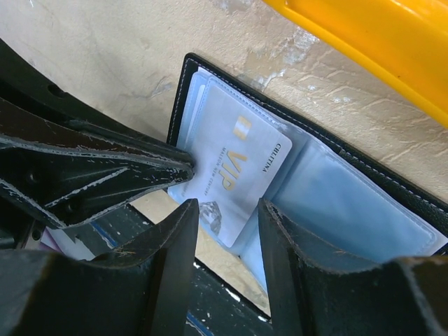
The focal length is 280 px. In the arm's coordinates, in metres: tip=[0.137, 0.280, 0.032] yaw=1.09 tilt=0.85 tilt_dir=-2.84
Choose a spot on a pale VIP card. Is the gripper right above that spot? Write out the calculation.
Pale VIP card: pixel (239, 150)
Spot straight below the gripper: (239, 199)
Error right in the image ≈ 0.000 m
Error up in the image ≈ 0.028 m
Image right, in the arm's axes = (cos(yaw), sin(yaw)) = (cos(1.09), sin(1.09)) = (0.462, 0.887)
Image up, in the arm's axes = (-sin(yaw), cos(yaw)) = (-0.887, 0.462)
Move = error right * image right + error up * image up = 0.000 * (0.462, 0.887) + 0.028 * (-0.887, 0.462) = (-0.025, 0.013) m
Goal = tip + move = (0.137, 0.280) + (-0.025, 0.013) = (0.112, 0.293) m
Length of the move = sqrt((-0.025)^2 + 0.013^2) = 0.028 m
Lined up (within 0.02 m)? 0.028 >= 0.02, so no
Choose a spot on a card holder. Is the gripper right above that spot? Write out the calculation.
Card holder: pixel (330, 188)
Spot straight below the gripper: (239, 199)
Error right in the image ≈ 0.049 m
Error up in the image ≈ 0.018 m
Image right, in the arm's axes = (cos(yaw), sin(yaw)) = (cos(1.09), sin(1.09)) = (0.462, 0.887)
Image up, in the arm's axes = (-sin(yaw), cos(yaw)) = (-0.887, 0.462)
Move = error right * image right + error up * image up = 0.049 * (0.462, 0.887) + 0.018 * (-0.887, 0.462) = (0.007, 0.052) m
Goal = tip + move = (0.137, 0.280) + (0.007, 0.052) = (0.144, 0.332) m
Length of the move = sqrt(0.007^2 + 0.052^2) = 0.052 m
Lined up (within 0.02 m)? 0.052 >= 0.02, so no
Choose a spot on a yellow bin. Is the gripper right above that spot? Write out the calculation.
Yellow bin: pixel (397, 38)
Spot straight below the gripper: (239, 199)
Error right in the image ≈ 0.072 m
Error up in the image ≈ 0.075 m
Image right, in the arm's axes = (cos(yaw), sin(yaw)) = (cos(1.09), sin(1.09)) = (0.462, 0.887)
Image up, in the arm's axes = (-sin(yaw), cos(yaw)) = (-0.887, 0.462)
Move = error right * image right + error up * image up = 0.072 * (0.462, 0.887) + 0.075 * (-0.887, 0.462) = (-0.033, 0.099) m
Goal = tip + move = (0.137, 0.280) + (-0.033, 0.099) = (0.104, 0.379) m
Length of the move = sqrt((-0.033)^2 + 0.099^2) = 0.104 m
Lined up (within 0.02 m)? 0.104 >= 0.02, so no
